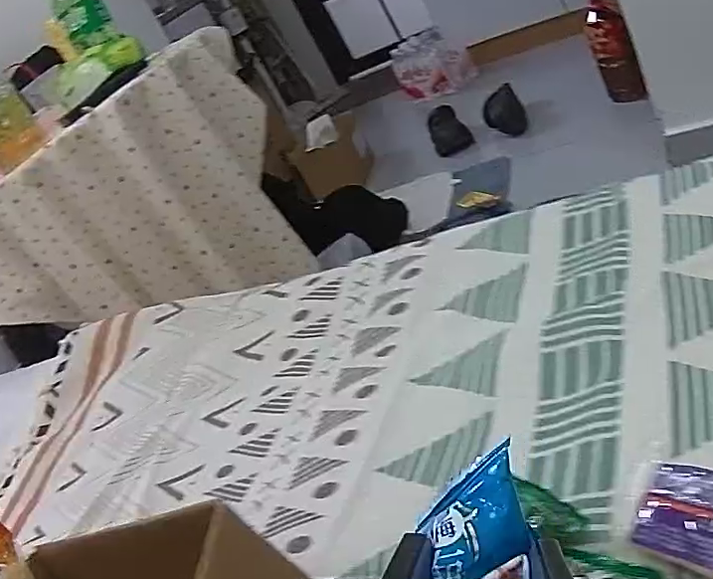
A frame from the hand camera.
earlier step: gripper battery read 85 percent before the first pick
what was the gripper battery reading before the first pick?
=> it was 85 percent.
Which of these two is further from the camera: the surface at (434,216), the blue packet seen at (477,565)?
=> the surface at (434,216)
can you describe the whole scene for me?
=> it's a tilted view over a patterned cloth with green triangles and stripes, with a few shiny packets and an open cardboard box near the bottom edge. behind it there's a dotted cloth draped over something with bottles and bags on top. further back on the floor are a pair of dark shoe-like things, a cardboard box and a wrapped pack of bottles.
How far does the surface at (22,35) lie from the point of view of this shot?
=> roughly 1.75 m
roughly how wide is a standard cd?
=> a standard cd is about 12 cm across.
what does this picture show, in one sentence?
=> a gripper's-eye view of some snack-like packets and an open cardboard box on a patterned cloth, with a cluttered room behind.
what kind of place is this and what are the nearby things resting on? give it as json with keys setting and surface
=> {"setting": "cluttered indoor room", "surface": "white patterned cloth with green triangles and stripes"}
